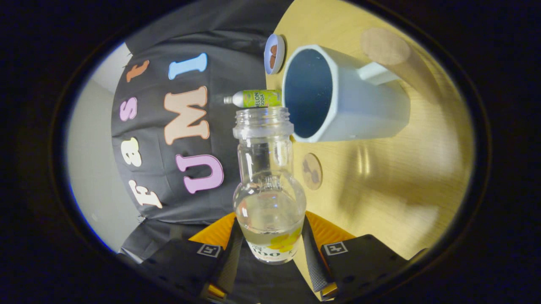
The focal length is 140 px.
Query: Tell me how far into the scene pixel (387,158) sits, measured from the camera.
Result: Approximately 12.8 centimeters.
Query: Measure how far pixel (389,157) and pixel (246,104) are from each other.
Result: About 38.1 centimeters apart.
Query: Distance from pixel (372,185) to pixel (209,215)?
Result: It comes to 104.1 centimeters.
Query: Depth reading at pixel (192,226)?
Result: 75.9 centimeters or so.
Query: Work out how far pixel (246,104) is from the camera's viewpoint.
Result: Estimated at 37.6 centimeters.
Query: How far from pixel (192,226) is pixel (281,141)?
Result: Looks like 108.6 centimeters.
